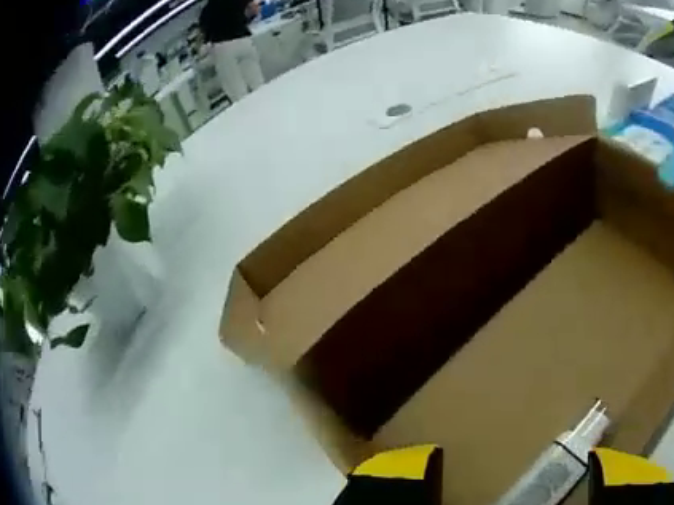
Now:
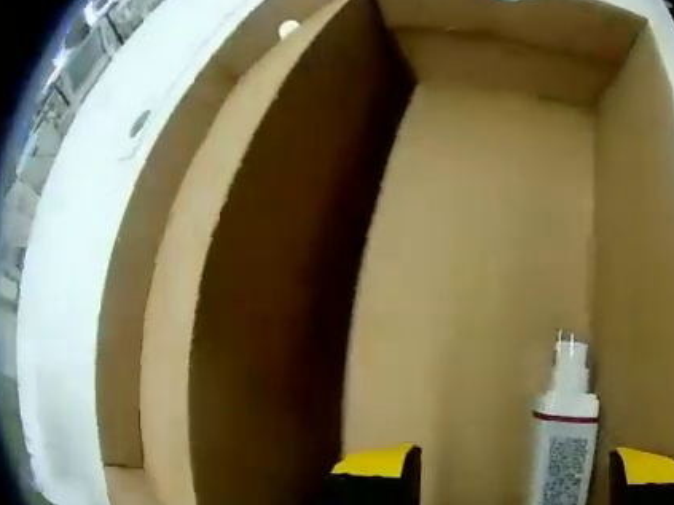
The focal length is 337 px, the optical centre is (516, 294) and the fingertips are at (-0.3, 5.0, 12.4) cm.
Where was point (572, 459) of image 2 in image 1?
[555, 480]
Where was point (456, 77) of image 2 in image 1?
[622, 226]
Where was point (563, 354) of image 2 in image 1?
[592, 416]
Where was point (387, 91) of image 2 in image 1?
[574, 213]
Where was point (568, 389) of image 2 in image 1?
[583, 436]
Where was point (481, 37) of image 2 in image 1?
[647, 206]
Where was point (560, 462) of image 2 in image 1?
[546, 477]
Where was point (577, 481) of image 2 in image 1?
[549, 497]
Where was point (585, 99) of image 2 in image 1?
out of view
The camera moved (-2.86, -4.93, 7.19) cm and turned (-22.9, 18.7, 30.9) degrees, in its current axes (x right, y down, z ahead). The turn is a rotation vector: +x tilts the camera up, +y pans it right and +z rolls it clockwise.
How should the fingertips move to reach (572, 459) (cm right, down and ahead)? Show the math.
Same point in image 1: (555, 480)
Lens distortion: noticeable, but triangulation still works here
Corrected for the turn = (555, 480) rotated by (22.9, -18.7, -30.9) degrees = (495, 320)
Parallax in y = 320 − 459 = -139 px
Pixels from centre = 320 − 294 = 26 px
Depth = (focal length × move down − pixels from centre × move ahead) ÷ parallax = (337 × (-4.93) − 26 × 7.19) ÷ (-139) = (-1661.41 − 186.94) ÷ (-139) = -1848.35 ÷ (-139) = 13.3 cm
Right of the camera ≈ 2.5 cm
Down from the camera ≈ 7.2 cm
Offset = (right, down, depth) − fingertips = (2.5, 7.2, 13.3) − (-0.3, 5.0, 12.4) = (2.8, 2.2, 0.9) cm
Between the fingers? no
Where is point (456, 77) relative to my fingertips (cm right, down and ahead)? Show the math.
Same point in image 1: (622, 226)
Lens distortion: too large to triangulate
Depth by eye ≈ 18.6 cm
Right of the camera ≈ -4.0 cm
Down from the camera ≈ -14.4 cm
Offset = (right, down, depth) − fingertips = (-4.0, -14.4, 18.6) − (-0.3, 5.0, 12.4) = (-3.7, -19.4, 6.2) cm
Between the fingers? no
